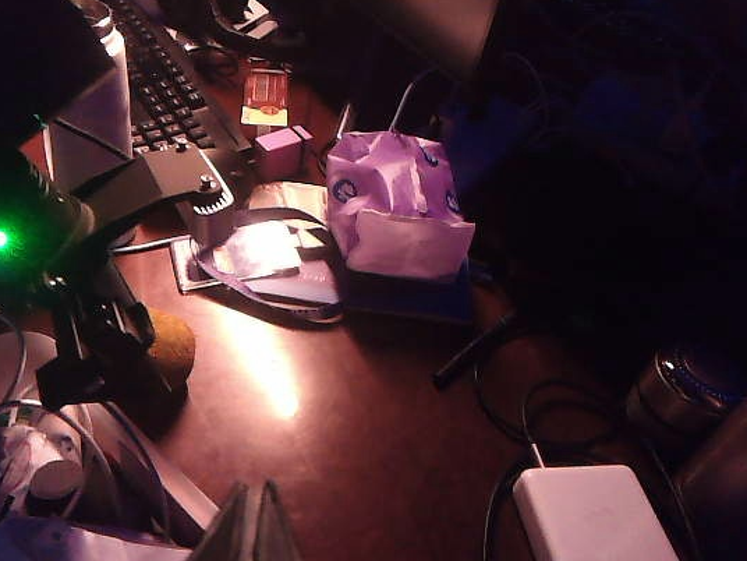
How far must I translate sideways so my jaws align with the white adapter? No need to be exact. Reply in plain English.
Should be 18 cm right.
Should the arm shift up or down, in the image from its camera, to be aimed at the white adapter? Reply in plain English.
Down.
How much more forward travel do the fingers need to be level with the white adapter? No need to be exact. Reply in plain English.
Still 18 cm.
